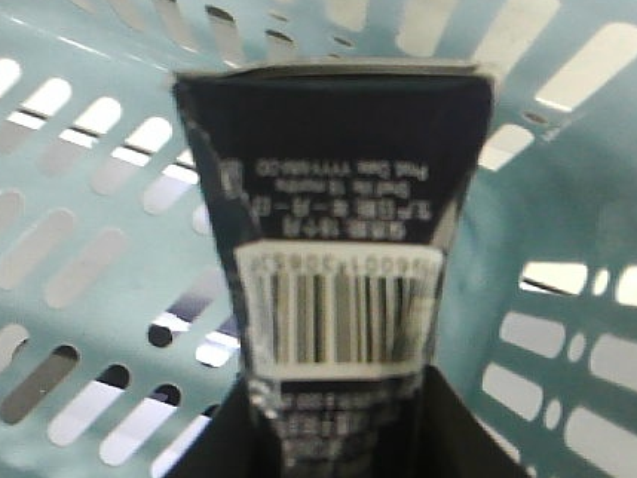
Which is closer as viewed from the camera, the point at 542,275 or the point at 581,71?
the point at 581,71

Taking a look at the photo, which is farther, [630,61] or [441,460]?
[630,61]

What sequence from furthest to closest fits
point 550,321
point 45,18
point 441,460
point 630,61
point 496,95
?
1. point 45,18
2. point 550,321
3. point 496,95
4. point 630,61
5. point 441,460

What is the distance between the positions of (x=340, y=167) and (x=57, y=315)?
19.0 cm

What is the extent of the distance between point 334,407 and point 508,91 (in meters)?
0.099

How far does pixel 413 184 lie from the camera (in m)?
0.085

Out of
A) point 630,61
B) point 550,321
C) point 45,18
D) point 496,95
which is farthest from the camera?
point 45,18

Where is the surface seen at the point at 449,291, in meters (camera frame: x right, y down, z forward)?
(0.042, 0.017, 0.235)

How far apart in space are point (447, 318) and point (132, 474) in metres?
0.116

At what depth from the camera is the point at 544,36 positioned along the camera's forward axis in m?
0.133

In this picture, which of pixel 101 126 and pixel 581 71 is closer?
pixel 581 71

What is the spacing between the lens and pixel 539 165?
0.622ft

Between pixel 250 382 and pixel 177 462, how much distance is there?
0.012m

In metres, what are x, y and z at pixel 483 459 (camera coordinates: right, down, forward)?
(0.019, 0.025, 0.083)

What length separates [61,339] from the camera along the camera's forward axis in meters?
0.248

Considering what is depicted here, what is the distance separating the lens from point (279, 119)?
0.272 feet

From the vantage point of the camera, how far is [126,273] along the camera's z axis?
24.8cm

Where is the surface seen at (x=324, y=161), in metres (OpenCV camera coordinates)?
(0.001, -0.009, 0.085)

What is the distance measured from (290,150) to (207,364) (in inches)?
6.77

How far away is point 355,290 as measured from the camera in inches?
3.42

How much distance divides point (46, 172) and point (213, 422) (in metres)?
0.180

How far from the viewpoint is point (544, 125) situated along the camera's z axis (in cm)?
17.1

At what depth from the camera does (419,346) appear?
0.091 metres
